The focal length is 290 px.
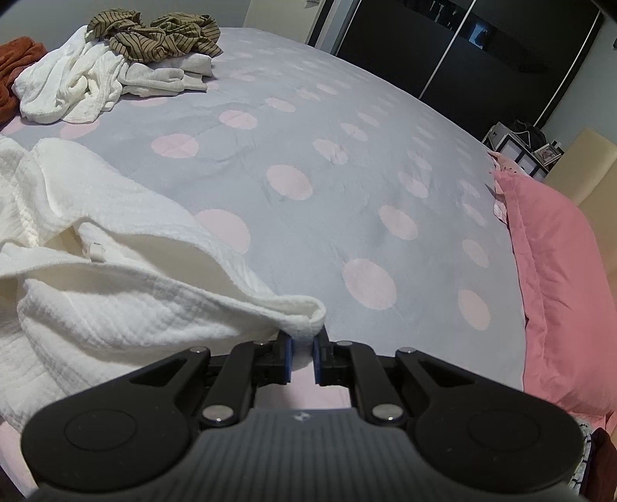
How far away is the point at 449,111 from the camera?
1.821m

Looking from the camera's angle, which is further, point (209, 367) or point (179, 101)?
point (179, 101)

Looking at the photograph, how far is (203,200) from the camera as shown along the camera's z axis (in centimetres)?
31.8

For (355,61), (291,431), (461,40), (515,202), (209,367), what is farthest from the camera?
(355,61)

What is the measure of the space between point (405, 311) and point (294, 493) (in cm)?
30.6

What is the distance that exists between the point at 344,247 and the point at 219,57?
752mm

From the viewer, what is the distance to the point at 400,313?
0.313m

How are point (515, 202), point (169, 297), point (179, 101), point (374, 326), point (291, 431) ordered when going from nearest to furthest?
point (291, 431) → point (169, 297) → point (374, 326) → point (179, 101) → point (515, 202)

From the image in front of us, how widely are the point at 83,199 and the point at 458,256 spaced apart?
0.491 meters

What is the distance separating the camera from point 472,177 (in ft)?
2.379

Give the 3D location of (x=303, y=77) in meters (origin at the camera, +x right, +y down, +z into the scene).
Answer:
(-0.005, -0.556, 0.758)

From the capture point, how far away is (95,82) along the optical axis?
35.4 cm

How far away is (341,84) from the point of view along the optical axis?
837 mm

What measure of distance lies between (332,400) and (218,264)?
165mm

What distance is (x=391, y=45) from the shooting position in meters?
1.711

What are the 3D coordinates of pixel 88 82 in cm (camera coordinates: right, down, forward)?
(-39.8, -32.7, 34.1)

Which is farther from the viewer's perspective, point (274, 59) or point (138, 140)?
point (274, 59)

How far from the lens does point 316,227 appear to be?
353 mm

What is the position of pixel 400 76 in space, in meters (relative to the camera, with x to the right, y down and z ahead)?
(0.745, -1.431, 1.844)

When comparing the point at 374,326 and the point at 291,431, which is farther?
the point at 374,326

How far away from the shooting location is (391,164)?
549 mm

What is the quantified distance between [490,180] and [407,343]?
80.0 cm

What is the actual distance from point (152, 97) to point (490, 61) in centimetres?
224.4
